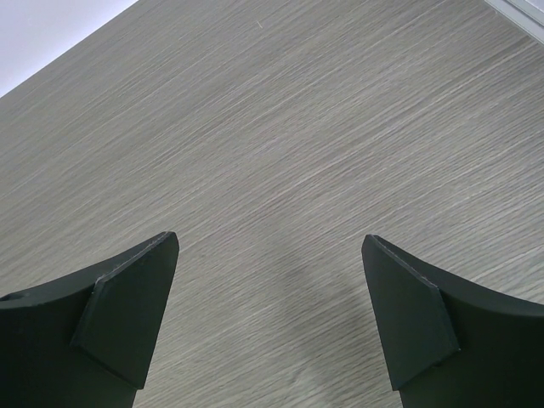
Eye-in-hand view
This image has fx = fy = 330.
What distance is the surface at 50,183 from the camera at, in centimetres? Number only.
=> 40.9
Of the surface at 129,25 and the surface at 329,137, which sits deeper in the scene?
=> surface at 129,25
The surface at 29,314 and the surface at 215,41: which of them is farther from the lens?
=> surface at 215,41
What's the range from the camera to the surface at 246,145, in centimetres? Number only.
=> 32.8
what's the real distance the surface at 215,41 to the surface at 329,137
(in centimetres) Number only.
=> 20.9
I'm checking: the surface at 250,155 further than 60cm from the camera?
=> no
